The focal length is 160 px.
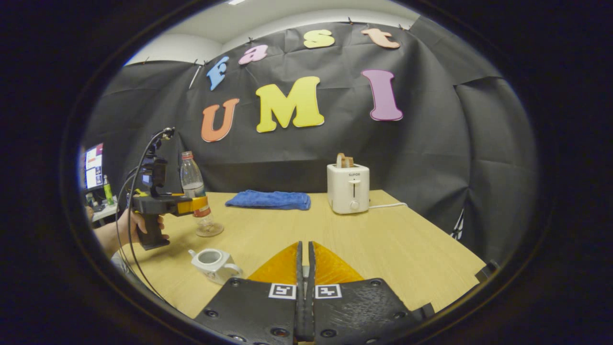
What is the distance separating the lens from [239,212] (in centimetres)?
52.5

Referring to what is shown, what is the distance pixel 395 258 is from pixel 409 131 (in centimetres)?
58.2

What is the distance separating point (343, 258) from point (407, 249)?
0.460 feet

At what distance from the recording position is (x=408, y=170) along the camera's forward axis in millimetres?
583

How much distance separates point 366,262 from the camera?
0.228 metres

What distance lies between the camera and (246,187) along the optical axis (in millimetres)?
796

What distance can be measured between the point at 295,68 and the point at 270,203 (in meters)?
0.810

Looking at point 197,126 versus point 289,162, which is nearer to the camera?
point 289,162

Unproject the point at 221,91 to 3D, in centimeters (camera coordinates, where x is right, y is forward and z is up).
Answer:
(-61.2, 77.1, 67.3)

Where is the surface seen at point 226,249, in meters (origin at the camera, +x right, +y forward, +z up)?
(-0.190, 0.278, -0.192)

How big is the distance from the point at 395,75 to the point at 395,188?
2.037 feet

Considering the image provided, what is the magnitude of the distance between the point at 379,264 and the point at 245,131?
0.863 meters

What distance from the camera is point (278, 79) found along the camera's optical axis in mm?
671

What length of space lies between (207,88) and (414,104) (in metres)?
1.353

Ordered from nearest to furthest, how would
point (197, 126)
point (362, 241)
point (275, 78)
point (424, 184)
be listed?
1. point (362, 241)
2. point (424, 184)
3. point (275, 78)
4. point (197, 126)

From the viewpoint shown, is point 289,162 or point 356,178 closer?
point 356,178

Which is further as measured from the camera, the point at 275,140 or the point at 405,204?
the point at 275,140

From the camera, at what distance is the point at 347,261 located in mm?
240

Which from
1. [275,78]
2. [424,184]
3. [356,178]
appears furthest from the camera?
[275,78]

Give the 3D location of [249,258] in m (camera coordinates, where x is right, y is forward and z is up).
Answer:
(-0.123, 0.258, -0.192)

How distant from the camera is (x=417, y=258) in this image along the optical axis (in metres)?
0.199

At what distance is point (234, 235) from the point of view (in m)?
0.353

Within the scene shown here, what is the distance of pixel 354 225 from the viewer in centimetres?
39.3
